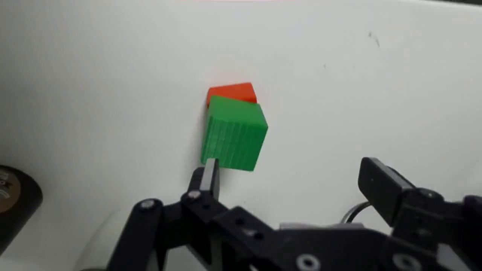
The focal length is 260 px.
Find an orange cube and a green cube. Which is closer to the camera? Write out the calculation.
Orange cube: pixel (234, 92), depth ≈ 27.3 cm
Green cube: pixel (235, 132), depth ≈ 21.3 cm
Compare the depths: 21.3 < 27.3
Closer to the camera: green cube
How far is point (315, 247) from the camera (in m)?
0.079
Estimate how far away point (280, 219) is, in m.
0.407
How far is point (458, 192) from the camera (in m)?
0.404
